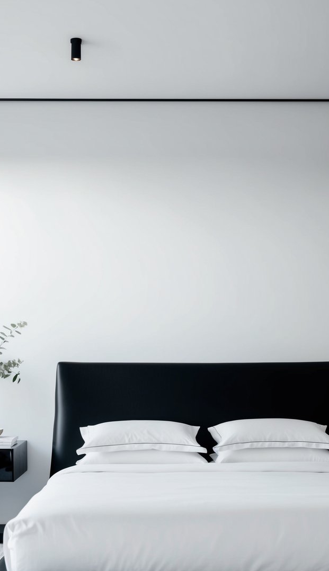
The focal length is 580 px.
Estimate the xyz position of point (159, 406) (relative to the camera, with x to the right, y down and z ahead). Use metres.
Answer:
(-0.03, 0.77, 3.67)

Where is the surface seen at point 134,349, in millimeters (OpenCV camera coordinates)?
(-199, 433, 3875)

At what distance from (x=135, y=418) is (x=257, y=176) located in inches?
72.3

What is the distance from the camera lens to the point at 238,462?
3.16m

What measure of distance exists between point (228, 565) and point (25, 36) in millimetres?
2802

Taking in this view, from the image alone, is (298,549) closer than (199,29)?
Yes

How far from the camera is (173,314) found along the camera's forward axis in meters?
3.91

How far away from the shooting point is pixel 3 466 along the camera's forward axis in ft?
11.1

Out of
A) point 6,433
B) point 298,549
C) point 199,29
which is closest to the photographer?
point 298,549

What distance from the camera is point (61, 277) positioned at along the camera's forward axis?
3921 millimetres

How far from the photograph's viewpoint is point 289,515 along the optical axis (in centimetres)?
219

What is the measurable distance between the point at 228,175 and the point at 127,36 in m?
1.20

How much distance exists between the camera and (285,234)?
4009 mm

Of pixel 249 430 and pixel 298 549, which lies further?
pixel 249 430

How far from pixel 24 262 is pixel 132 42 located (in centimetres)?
156

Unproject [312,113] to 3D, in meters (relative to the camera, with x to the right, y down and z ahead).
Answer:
(1.03, -1.20, 4.10)

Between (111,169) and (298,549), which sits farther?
(111,169)

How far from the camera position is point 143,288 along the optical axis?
3929mm

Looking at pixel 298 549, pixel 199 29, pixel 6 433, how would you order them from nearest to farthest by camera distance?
pixel 298 549 < pixel 199 29 < pixel 6 433

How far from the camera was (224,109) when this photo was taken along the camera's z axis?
4078 millimetres

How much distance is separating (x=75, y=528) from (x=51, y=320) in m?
1.93

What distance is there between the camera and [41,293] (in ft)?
12.8

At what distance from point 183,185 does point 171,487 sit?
7.11ft
